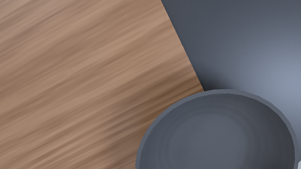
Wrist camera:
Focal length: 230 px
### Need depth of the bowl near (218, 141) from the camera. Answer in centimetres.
19.4 centimetres

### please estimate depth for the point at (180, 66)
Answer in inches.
7.2 inches

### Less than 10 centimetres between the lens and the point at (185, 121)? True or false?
false

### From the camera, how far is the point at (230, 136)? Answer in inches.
7.6 inches

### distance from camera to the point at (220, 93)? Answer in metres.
0.161 metres

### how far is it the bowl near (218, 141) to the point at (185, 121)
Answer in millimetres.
35 millimetres

